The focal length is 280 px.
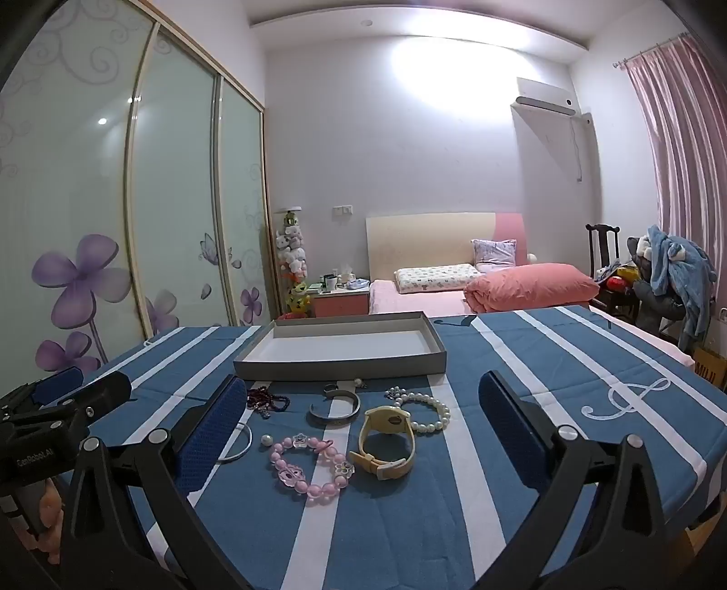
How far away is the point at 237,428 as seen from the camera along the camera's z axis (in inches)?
11.34

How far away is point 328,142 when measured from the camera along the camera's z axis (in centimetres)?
226.3

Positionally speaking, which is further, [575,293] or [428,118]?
[428,118]

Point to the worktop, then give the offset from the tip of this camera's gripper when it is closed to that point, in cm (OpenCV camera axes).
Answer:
[568, 363], offset (32.2, 7.2, 21.5)

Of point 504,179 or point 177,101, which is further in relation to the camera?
point 504,179

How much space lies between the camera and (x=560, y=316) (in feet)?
1.765

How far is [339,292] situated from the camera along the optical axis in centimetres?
221.5

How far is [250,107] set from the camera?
6.260ft

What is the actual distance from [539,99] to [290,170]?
260.7 cm

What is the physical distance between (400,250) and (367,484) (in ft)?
7.399

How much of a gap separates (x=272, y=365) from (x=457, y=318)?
0.409 metres

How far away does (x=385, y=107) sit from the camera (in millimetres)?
2167

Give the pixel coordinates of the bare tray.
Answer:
(341,359)

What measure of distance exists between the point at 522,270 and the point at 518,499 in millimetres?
1440

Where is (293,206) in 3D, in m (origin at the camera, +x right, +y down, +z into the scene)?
(-0.625, -0.798, 2.397)

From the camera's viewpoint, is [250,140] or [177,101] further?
[250,140]

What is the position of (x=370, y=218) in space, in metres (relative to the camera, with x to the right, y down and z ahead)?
(0.064, -0.659, 2.358)

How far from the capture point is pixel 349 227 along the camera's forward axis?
7.943 feet

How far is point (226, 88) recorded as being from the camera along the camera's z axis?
146.5 centimetres
